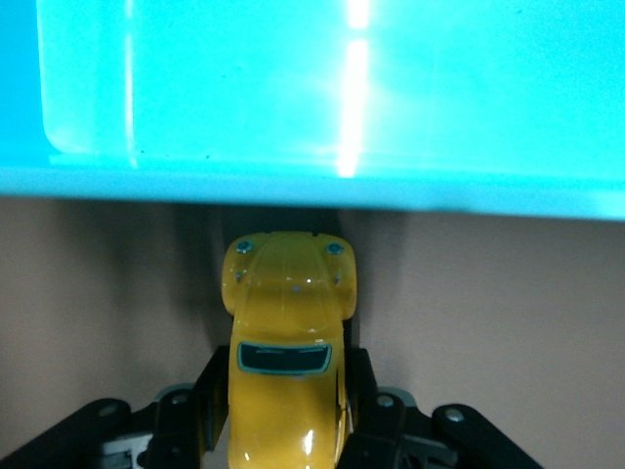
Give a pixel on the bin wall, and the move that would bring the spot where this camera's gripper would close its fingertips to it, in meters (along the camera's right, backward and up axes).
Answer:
[313, 182], offset (0.010, 0.021, 0.084)

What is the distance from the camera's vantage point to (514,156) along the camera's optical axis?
158 millimetres

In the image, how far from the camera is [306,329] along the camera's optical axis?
0.407 feet

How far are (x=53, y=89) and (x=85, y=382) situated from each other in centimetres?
12.1

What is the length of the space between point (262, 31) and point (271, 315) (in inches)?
4.28

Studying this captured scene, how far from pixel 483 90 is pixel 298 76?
76 mm

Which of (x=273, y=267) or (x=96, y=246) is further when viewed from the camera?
(x=96, y=246)

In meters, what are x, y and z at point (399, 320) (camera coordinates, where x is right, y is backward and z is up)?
(0.037, -0.166, -0.036)

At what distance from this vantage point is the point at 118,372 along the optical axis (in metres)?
0.16

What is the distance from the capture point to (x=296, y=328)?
0.12 metres

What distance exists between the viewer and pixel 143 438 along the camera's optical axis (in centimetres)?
10.5

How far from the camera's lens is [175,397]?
11.7cm

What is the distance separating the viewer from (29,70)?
0.14 metres

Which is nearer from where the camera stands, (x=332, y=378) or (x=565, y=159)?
(x=332, y=378)

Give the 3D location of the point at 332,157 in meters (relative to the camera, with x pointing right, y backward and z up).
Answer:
(0.007, -0.153, 0.033)

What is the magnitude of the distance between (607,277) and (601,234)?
0.065ft

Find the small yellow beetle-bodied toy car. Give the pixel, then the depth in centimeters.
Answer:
(288, 366), 12.1 centimeters

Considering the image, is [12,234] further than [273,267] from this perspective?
Yes

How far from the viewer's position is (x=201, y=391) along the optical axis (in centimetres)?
12.4
